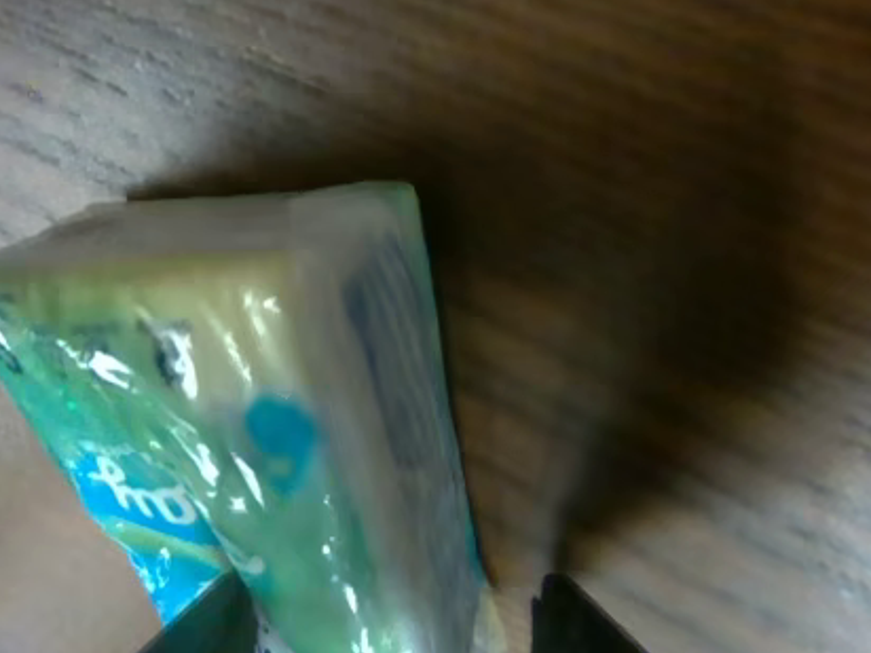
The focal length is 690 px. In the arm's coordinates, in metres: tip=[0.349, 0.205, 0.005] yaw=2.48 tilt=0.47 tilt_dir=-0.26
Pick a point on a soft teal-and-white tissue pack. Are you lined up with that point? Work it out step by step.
Soft teal-and-white tissue pack: at (201, 328)
Spot straight below the gripper: (389, 608)
Offset right in the picture ~ -0.015 m
Offset up in the picture ~ 0.048 m
Picture right, in the arm's axes = (cos(yaw), sin(yaw)) = (cos(2.48), sin(2.48)) = (-0.789, 0.614)
Picture up, in the arm's axes = (-sin(yaw), cos(yaw)) = (-0.614, -0.789)
Move = offset right * picture right + offset up * picture up = -0.015 * (-0.789, 0.614) + 0.048 * (-0.614, -0.789) = (-0.018, -0.047) m
New position = tip + move = (0.349, 0.205) + (-0.018, -0.047) = (0.331, 0.158) m
Length of the move = sqrt((-0.018)**2 + (-0.047)**2) = 0.050 m
Lined up (within 0.02 m)? 0.050 >= 0.02, so no
